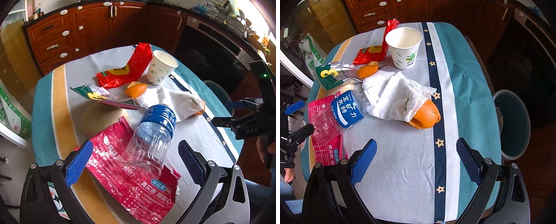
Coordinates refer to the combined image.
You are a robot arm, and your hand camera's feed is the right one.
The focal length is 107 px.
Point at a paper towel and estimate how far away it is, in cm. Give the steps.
Position in the image: (394, 98)
Edges: (382, 119), (404, 75)
Apparent size = √((404 − 382)² + (119 − 75)²) = 49 px
True size ≈ 9.8 cm
Distance from the camera = focal length × true size ÷ apparent size = 107 × 9.8 ÷ 49 = 21.4 cm
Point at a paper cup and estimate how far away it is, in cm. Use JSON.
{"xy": [404, 48], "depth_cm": 15.8}
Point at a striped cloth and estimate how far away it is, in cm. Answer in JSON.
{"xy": [400, 163], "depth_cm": 17.1}
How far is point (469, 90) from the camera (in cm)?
20.9
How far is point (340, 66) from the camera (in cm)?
21.2
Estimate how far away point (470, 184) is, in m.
0.15
